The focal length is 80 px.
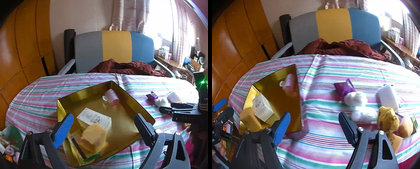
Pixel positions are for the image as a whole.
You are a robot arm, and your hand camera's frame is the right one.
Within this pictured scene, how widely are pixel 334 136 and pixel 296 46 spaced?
3.527 ft

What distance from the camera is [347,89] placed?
0.22m

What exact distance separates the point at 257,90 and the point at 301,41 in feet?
2.66

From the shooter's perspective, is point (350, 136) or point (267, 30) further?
point (267, 30)

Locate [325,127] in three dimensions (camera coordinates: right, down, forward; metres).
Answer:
(0.028, 0.096, 0.192)

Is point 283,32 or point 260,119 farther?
point 283,32

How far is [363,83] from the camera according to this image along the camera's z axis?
25.5cm

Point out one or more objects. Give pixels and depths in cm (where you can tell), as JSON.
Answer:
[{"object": "purple sachet", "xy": [344, 88], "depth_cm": 22.5}, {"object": "white foam block", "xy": [388, 96]}, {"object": "striped tablecloth", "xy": [329, 70], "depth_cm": 33.2}]

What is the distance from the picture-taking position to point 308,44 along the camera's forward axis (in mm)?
558

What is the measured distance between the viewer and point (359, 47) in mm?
410

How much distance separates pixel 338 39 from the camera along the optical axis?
2.400ft

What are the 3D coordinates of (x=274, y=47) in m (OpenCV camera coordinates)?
(-0.707, -0.784, 1.158)

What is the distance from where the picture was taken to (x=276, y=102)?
11.25 inches

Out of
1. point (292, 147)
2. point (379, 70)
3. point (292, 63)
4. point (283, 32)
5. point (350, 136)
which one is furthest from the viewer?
point (283, 32)

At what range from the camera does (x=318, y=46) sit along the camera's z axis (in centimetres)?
53.7

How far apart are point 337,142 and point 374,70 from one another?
0.34 m

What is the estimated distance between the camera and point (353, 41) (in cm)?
44.3

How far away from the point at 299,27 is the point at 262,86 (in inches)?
33.41
